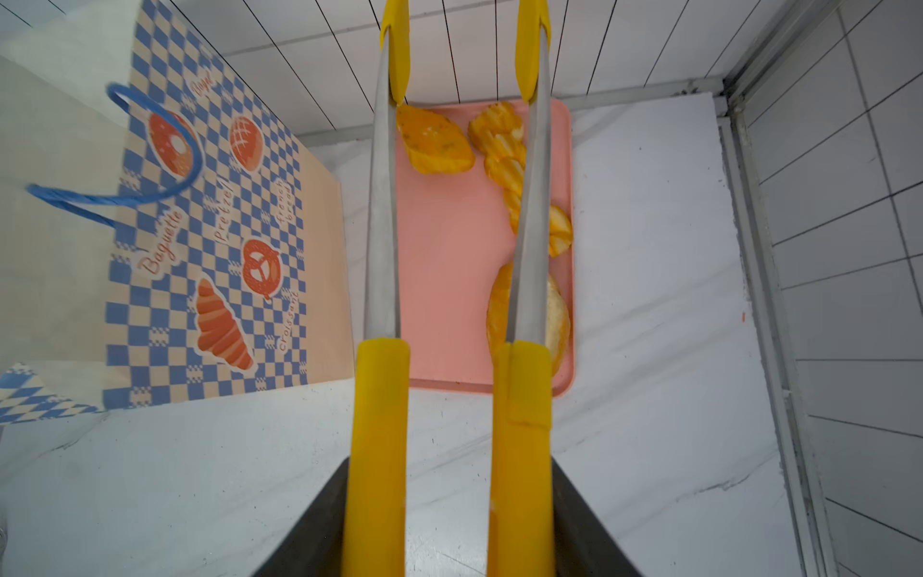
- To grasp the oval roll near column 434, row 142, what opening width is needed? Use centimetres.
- 7.5 cm
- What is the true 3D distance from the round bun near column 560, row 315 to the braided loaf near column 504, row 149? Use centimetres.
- 22.1 cm
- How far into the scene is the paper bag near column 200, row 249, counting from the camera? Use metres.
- 0.254 m
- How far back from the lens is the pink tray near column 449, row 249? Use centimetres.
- 44.5 cm
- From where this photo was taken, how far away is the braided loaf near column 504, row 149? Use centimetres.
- 43.1 cm
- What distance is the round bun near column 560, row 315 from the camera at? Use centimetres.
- 35.2 cm
